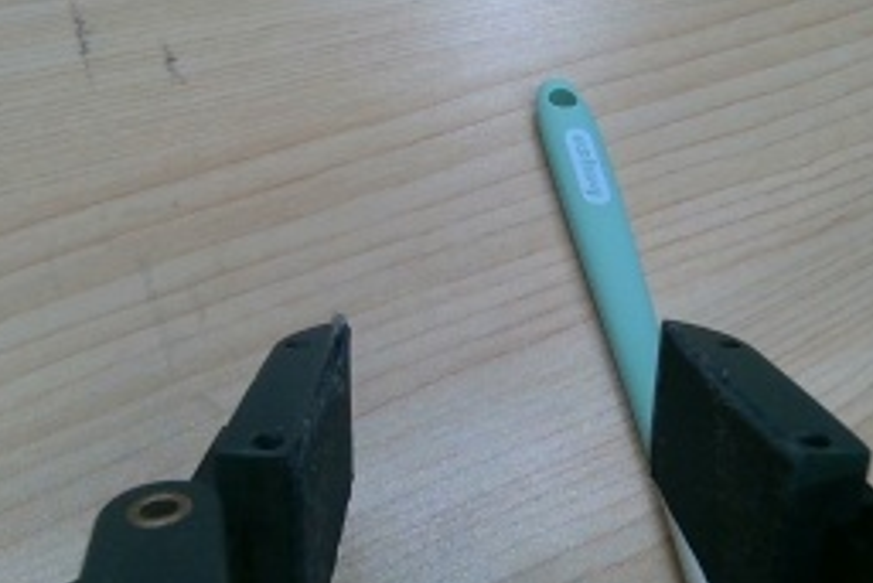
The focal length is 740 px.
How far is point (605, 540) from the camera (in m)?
0.14
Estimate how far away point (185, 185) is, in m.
0.18
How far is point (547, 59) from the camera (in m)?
0.21
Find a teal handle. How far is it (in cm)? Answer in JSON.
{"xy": [588, 192], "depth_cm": 17.8}
